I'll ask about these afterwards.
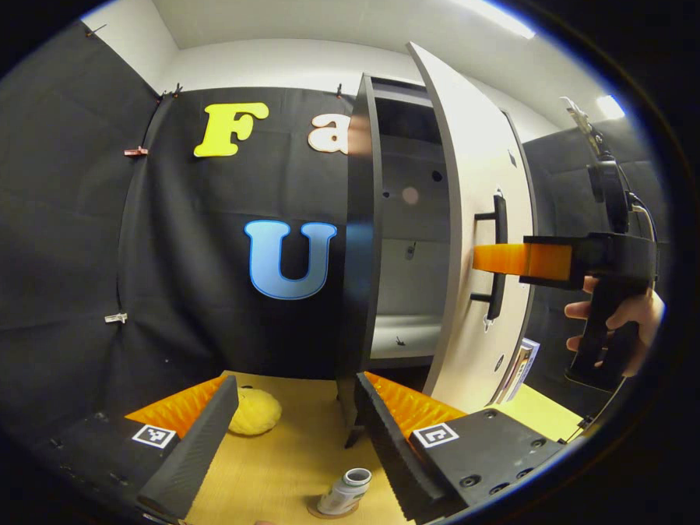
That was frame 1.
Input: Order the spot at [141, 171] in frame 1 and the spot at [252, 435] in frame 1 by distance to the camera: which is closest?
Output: Closer: the spot at [252, 435] in frame 1
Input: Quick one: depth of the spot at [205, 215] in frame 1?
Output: It's roughly 73.9 cm from the lens.
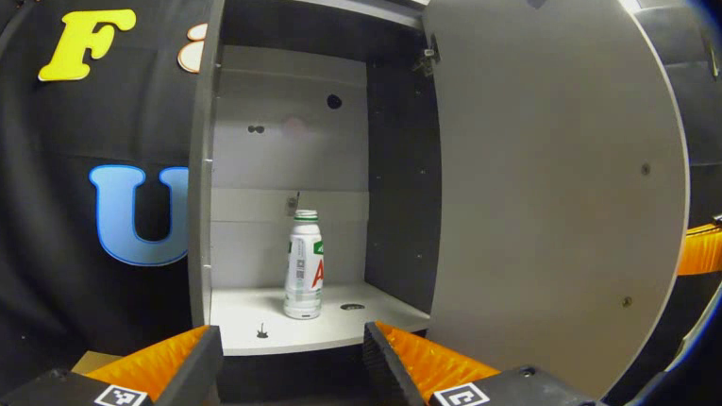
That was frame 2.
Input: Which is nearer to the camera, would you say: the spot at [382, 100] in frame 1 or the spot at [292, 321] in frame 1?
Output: That would be the spot at [382, 100] in frame 1.
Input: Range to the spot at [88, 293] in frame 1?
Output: Its depth is about 42.2 cm.
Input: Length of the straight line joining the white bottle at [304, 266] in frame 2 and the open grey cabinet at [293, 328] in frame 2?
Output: About 11.3 cm, straight-line.
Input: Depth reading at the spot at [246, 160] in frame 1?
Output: I'd say 77.4 cm.
